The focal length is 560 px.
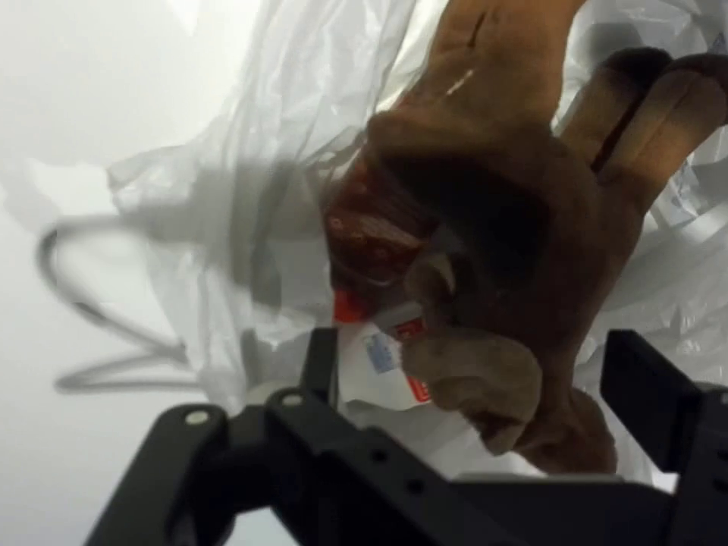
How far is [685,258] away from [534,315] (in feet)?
0.366

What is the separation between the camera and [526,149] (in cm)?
18.0

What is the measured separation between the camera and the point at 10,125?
259 mm

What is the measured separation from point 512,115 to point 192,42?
0.150 metres

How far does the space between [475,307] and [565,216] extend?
0.045m

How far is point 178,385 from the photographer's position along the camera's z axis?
1.017 ft

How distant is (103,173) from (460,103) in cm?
17.8

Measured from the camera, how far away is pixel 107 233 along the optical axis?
0.912 ft

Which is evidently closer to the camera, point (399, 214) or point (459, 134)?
point (459, 134)

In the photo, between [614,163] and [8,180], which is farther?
[8,180]

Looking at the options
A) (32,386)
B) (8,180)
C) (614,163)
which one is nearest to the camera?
(614,163)

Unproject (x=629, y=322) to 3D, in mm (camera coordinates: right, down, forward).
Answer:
(128, 24, 268)

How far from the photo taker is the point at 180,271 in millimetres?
280

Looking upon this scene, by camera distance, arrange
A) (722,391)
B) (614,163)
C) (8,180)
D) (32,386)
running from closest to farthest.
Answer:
(722,391) < (614,163) < (8,180) < (32,386)

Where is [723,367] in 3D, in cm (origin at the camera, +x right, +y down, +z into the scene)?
(19.5, 5.1, 30.0)

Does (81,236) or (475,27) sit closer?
(475,27)

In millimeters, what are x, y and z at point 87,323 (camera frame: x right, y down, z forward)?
(-146, 27, 296)

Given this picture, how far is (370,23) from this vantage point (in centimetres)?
23.8

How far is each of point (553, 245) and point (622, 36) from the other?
0.107 metres

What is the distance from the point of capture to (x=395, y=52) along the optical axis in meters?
0.242

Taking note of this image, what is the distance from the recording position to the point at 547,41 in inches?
6.94

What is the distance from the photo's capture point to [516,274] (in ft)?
0.645
